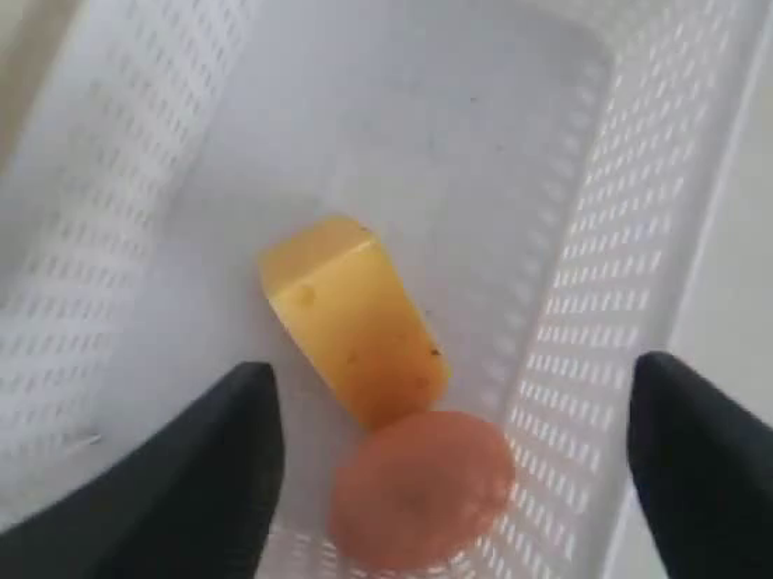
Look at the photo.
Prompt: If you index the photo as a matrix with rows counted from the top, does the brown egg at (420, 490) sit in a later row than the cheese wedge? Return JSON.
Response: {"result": "yes"}

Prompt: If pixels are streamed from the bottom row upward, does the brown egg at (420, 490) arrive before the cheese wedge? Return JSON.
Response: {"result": "yes"}

